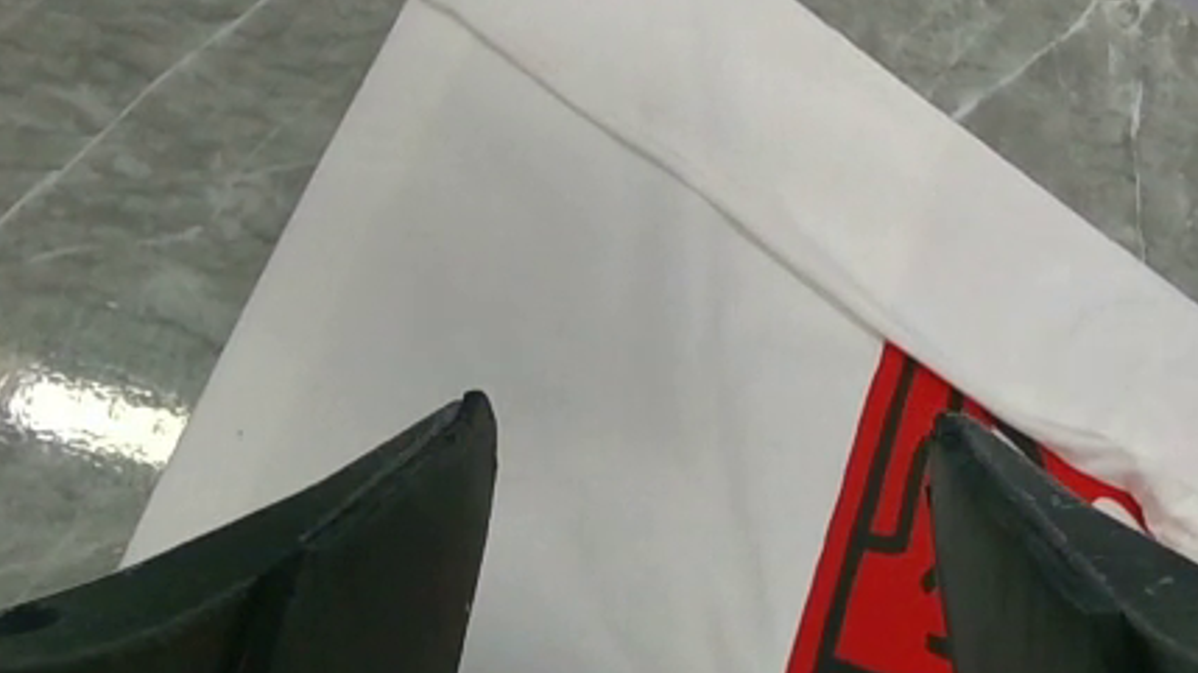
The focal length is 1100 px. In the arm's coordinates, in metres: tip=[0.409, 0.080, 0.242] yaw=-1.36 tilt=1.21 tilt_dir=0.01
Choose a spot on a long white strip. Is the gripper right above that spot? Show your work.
Long white strip: at (841, 185)
Spot straight below the gripper: (406, 529)
Gap right in the image ≈ 0.158 m
Gap up in the image ≈ 0.144 m
Image right, in the arm's axes = (cos(yaw), sin(yaw)) = (cos(-1.36), sin(-1.36)) = (0.209, -0.978)
Image up, in the arm's axes = (-sin(yaw), cos(yaw)) = (0.978, 0.209)
Move = gap right · image right + gap up · image up = 0.158 · (0.209, -0.978) + 0.144 · (0.978, 0.209) = (0.174, -0.124) m
Goal = tip + move = (0.409, 0.080) + (0.174, -0.124) = (0.583, -0.044) m
Length of the move = √(0.174² + (-0.124)²) = 0.214 m
Lined up (within 0.02 m)? 0.214 ≥ 0.02, so no
